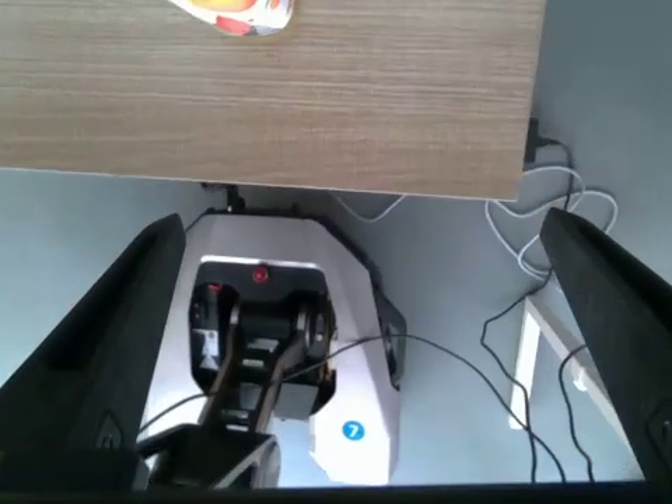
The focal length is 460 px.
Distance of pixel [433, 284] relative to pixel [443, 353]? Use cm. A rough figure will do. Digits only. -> 18
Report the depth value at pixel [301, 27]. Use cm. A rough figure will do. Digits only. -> 33
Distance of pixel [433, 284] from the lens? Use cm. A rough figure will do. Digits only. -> 110
